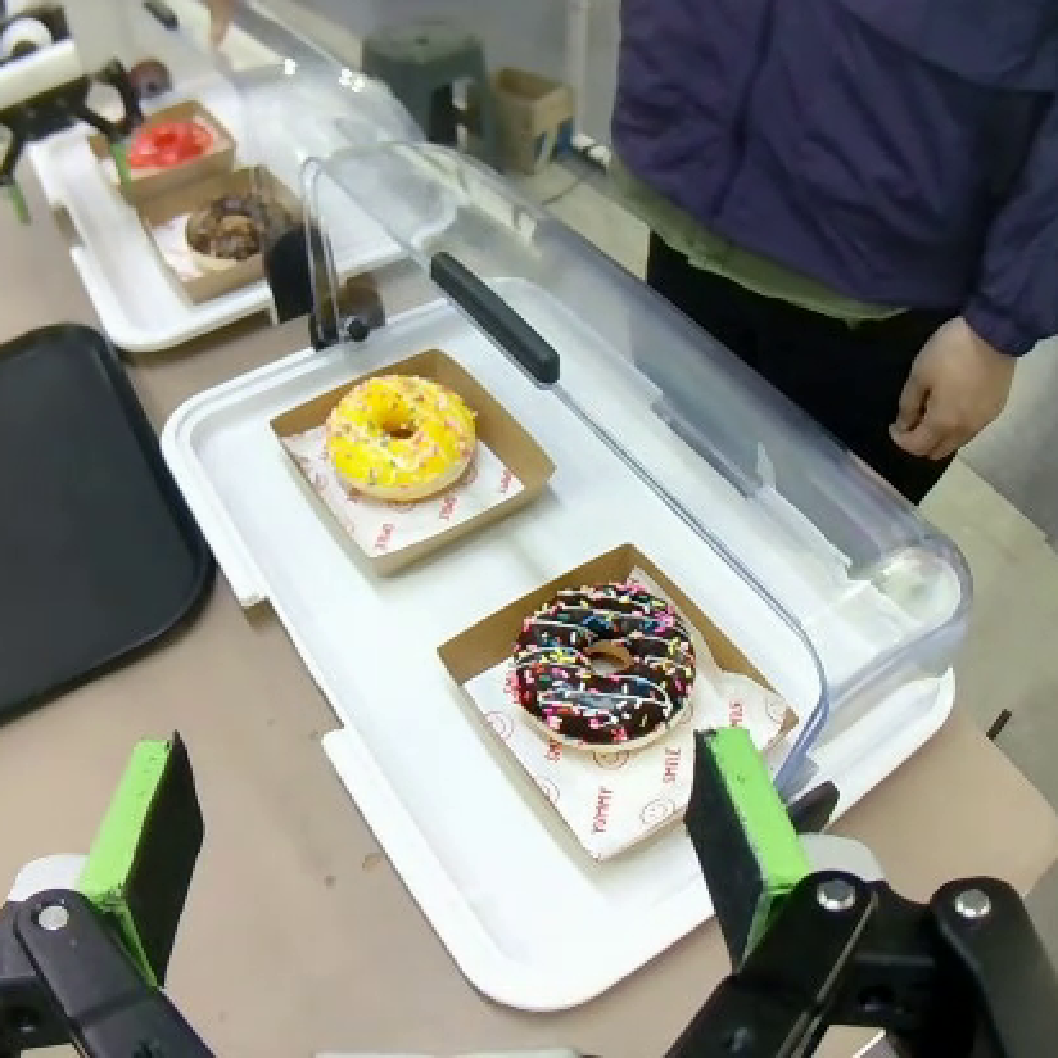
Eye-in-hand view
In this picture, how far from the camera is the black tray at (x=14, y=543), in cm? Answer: Depth: 56.3 centimeters.
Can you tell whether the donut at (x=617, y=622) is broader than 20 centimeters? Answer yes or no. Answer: No.
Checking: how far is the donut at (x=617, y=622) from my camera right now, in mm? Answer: 469 millimeters.
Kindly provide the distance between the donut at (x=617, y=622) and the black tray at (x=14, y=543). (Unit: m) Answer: It's about 0.398 meters.
